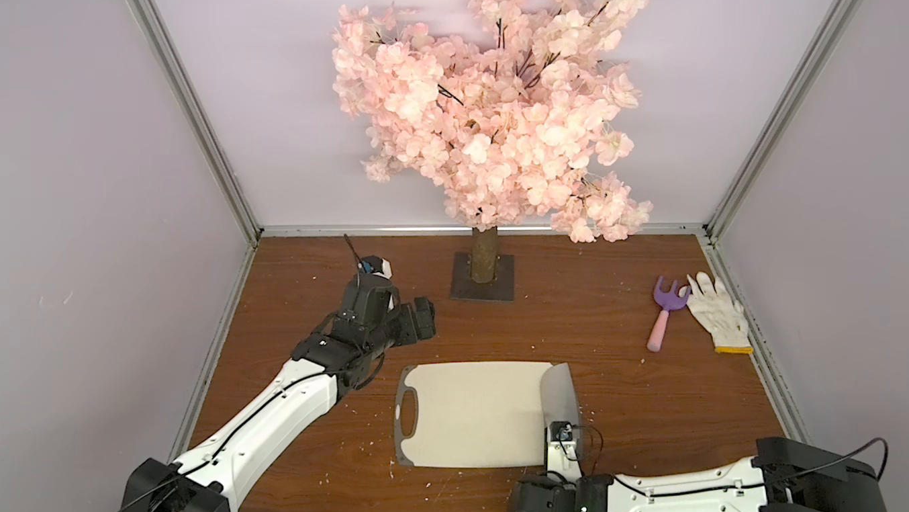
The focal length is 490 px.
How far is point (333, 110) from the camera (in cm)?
75.2
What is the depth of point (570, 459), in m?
0.742
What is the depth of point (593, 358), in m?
1.006
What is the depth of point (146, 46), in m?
0.874
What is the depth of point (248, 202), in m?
1.218
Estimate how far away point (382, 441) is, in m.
0.892
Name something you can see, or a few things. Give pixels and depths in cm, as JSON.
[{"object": "dark metal tree base plate", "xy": [463, 285], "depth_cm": 112.5}, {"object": "pink cherry blossom tree", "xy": [517, 117], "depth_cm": 65.9}, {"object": "white work glove yellow cuff", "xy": [726, 320], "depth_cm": 105.4}, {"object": "purple pink garden fork", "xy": [671, 300], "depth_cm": 107.5}]
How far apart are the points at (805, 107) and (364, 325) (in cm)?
95.2
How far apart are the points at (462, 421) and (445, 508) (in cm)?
15.1
